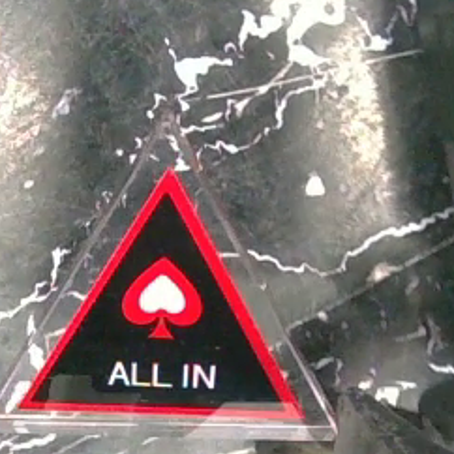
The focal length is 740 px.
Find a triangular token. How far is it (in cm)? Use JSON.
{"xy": [160, 340], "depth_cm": 13.6}
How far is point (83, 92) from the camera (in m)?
0.15
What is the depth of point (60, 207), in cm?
16.7
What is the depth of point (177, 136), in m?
0.16
